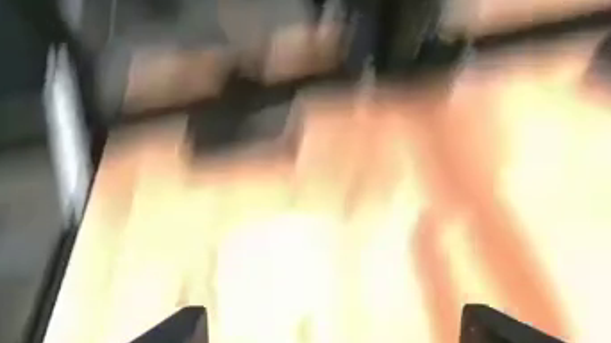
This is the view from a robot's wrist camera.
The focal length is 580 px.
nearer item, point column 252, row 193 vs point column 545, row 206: Point column 545, row 206
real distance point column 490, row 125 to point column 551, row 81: 101 mm
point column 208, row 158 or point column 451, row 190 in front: Point column 451, row 190
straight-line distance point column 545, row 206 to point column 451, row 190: 82 mm
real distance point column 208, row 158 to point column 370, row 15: 227 mm
